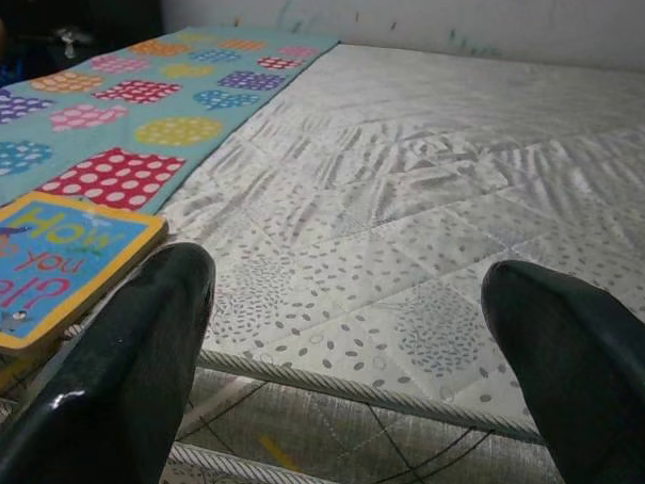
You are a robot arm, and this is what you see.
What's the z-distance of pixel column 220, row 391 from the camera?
30.3 cm
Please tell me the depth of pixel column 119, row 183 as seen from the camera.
52.9 cm
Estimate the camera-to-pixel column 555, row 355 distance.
7.5 cm
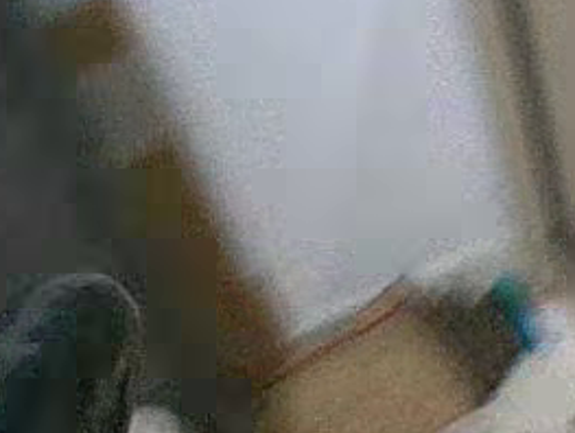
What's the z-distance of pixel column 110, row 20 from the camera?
106.0 cm
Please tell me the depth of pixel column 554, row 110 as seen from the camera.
105.7 cm
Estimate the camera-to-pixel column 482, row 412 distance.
115.4 cm
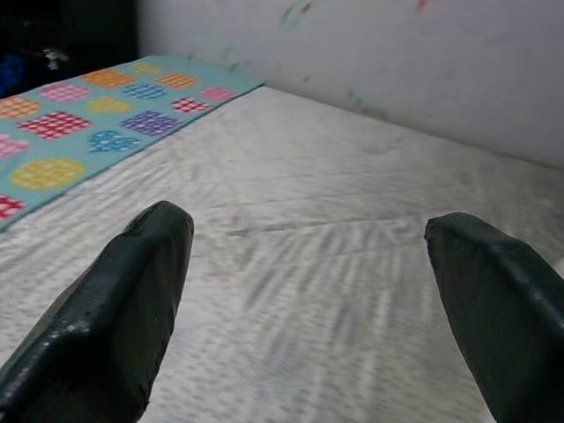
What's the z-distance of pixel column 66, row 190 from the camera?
74.4 cm
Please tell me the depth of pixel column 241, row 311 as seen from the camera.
56.9 cm
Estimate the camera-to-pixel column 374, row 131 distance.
126.4 cm
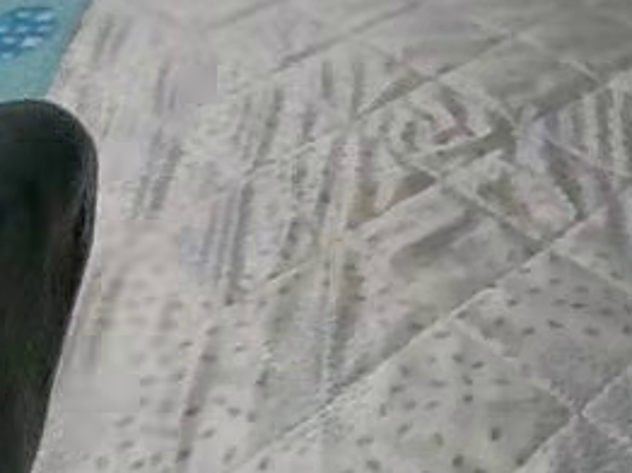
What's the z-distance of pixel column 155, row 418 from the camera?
57.3 cm
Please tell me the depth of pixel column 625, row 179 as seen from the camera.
70.8 cm
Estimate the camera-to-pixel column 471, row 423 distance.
56.0 cm
